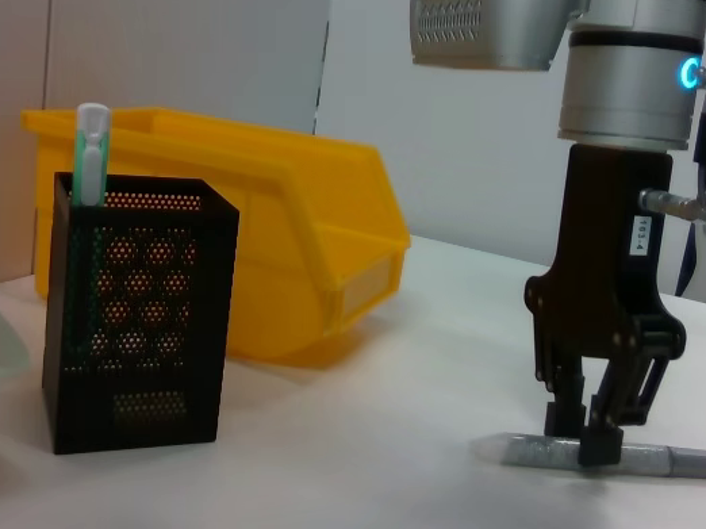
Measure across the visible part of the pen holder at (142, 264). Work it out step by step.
True size ≈ 12.9 cm
Edges: (130, 446), (148, 177)
Apparent size = √((148 − 130)² + (446 − 177)²) = 270 px
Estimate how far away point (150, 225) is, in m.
0.34
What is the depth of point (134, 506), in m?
0.33
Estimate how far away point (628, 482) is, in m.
0.40
